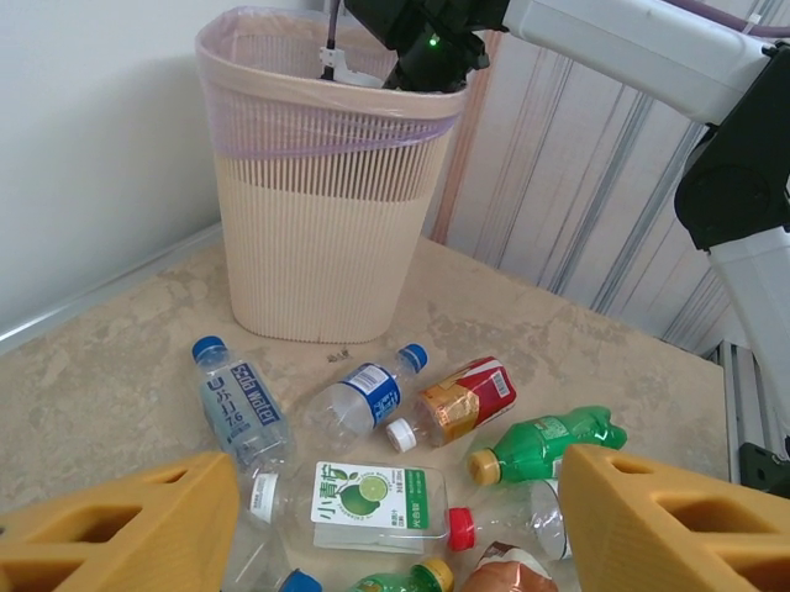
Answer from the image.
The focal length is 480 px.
Say the green bottle at (531, 449) is blown rightward. Does it drift toward the edge or the middle of the image?
Answer: The edge
Would shifting the gripper to the left, as the camera sees it, shrink its sideways misalignment with the green bottle at (531, 449)?
Answer: No
